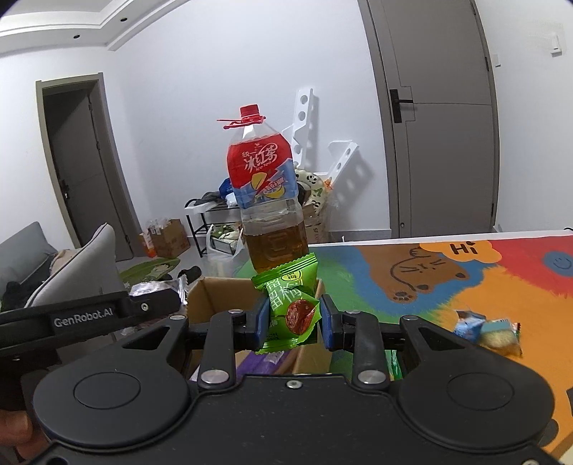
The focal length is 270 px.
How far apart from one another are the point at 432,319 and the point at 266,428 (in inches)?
12.91

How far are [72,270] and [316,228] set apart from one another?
1522 millimetres

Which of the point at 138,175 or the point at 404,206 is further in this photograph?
the point at 138,175

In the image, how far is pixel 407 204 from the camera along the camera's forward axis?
71.03 inches

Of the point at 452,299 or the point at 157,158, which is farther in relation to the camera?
the point at 157,158

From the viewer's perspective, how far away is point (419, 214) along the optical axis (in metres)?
1.805

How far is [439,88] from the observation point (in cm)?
138.0

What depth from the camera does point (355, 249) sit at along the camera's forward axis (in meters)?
0.514

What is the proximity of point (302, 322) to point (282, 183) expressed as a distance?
0.312 meters

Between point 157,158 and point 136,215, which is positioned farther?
point 136,215

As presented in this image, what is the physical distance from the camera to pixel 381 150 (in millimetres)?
1695

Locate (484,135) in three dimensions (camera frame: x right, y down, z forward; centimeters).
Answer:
(131.5, -69.8, 140.9)

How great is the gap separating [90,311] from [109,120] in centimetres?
285.2

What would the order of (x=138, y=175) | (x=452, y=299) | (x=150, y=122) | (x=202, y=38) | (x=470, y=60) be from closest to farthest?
(x=452, y=299) → (x=470, y=60) → (x=202, y=38) → (x=150, y=122) → (x=138, y=175)

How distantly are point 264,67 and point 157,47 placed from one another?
3.647 feet

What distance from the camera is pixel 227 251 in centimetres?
181.5

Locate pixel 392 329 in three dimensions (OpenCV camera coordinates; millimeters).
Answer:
(36, 35, 91)

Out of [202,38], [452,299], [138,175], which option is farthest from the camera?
[138,175]

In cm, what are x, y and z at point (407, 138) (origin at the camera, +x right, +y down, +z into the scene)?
(75.8, -65.7, 160.3)

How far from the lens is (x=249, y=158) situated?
1.286 ft

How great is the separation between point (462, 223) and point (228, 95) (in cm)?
202.4

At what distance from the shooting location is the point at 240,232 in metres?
1.807

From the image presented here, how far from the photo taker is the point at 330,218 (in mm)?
2017
